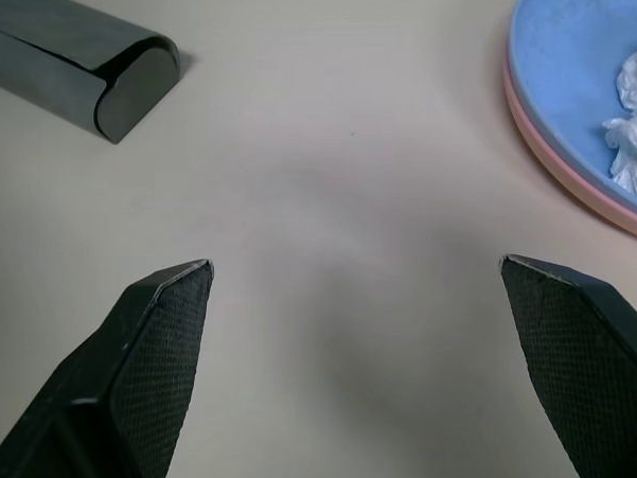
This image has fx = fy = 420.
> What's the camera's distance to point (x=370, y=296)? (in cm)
The camera is 17.9 centimetres from point (x=370, y=296).
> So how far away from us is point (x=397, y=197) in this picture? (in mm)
201 millimetres from the camera.
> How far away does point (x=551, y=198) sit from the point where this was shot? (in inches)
Approximately 7.7 inches.
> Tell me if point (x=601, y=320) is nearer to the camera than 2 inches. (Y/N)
N.
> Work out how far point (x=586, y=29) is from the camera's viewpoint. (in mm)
Approximately 228 millimetres.
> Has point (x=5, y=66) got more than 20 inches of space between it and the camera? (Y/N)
N.
